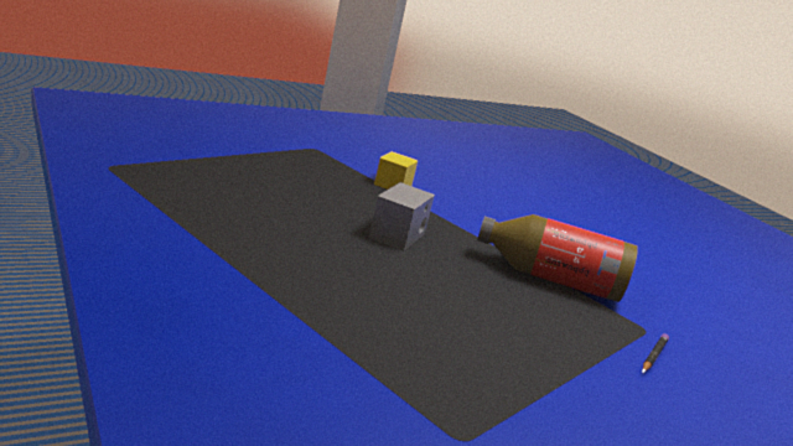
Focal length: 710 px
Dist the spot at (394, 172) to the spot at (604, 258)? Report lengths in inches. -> 12.5
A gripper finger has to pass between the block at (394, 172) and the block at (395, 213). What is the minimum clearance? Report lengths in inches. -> 4.1
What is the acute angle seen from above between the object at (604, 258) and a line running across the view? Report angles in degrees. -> 16
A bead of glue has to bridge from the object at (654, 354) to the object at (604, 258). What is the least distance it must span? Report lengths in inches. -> 2.3
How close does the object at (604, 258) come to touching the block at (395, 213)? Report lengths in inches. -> 2.5
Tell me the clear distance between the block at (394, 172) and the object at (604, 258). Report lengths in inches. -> 6.5
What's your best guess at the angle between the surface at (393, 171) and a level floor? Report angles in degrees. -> 90
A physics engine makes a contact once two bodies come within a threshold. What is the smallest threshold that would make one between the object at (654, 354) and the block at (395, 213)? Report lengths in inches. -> 11.0
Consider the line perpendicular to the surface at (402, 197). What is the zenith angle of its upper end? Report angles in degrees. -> 1
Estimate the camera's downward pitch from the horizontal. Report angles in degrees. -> 22
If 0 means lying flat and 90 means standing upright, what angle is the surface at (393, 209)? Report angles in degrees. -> 89
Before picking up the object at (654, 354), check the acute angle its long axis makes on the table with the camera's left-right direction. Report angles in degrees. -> 57
